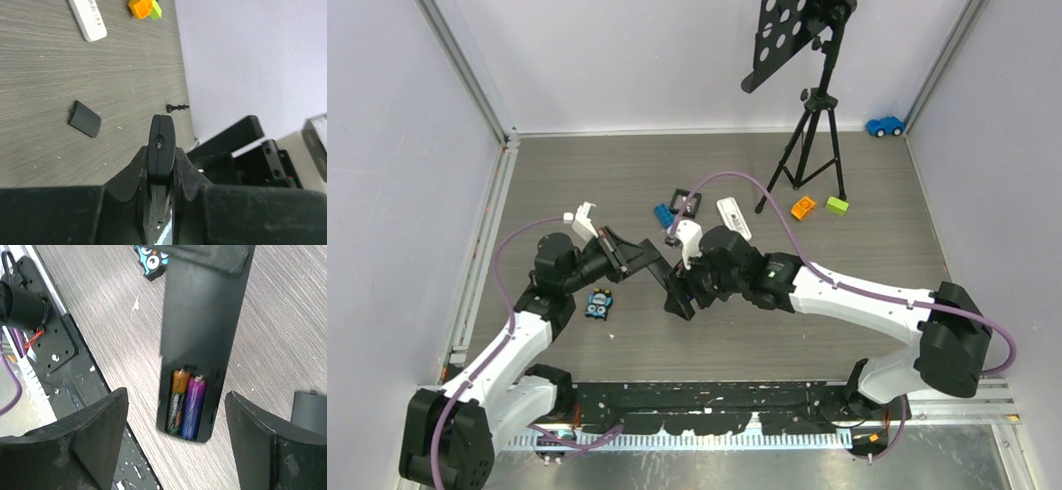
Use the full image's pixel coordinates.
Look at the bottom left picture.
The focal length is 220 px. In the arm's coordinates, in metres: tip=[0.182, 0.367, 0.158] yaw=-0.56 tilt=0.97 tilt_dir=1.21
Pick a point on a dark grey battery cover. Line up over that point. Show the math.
Dark grey battery cover: pixel (311, 411)
Going straight down, the gripper lands at: (175, 393)
Error right in the picture ≈ 0.118 m
Error up in the picture ≈ -0.024 m
Picture right, in the arm's axes = (cos(yaw), sin(yaw)) = (cos(-0.56), sin(-0.56)) = (0.847, -0.531)
Picture up, in the arm's axes = (-sin(yaw), cos(yaw)) = (0.531, 0.847)
Move = error right × picture right + error up × picture up = 0.118 × (0.847, -0.531) + (-0.024) × (0.531, 0.847) = (0.087, -0.083) m
New position = tip + move = (0.182, 0.367) + (0.087, -0.083) = (0.269, 0.284) m
Distance to move = √(0.087² + (-0.083)²) = 0.120 m
Lined up before moving (within 0.02 m)? 0.120 ≥ 0.02, so no
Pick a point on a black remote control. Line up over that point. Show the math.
Black remote control: pixel (203, 321)
Going straight down, the gripper lands at: (175, 393)
Error right in the picture ≈ 0.026 m
Error up in the picture ≈ 0.036 m
Picture right, in the arm's axes = (cos(yaw), sin(yaw)) = (cos(-0.56), sin(-0.56)) = (0.847, -0.531)
Picture up, in the arm's axes = (-sin(yaw), cos(yaw)) = (0.531, 0.847)
Move = error right × picture right + error up × picture up = 0.026 × (0.847, -0.531) + 0.036 × (0.531, 0.847) = (0.041, 0.017) m
New position = tip + move = (0.182, 0.367) + (0.041, 0.017) = (0.223, 0.384) m
Distance to move = √(0.041² + 0.017²) = 0.044 m
Lined up before moving (within 0.02 m)? 0.044 ≥ 0.02, so no
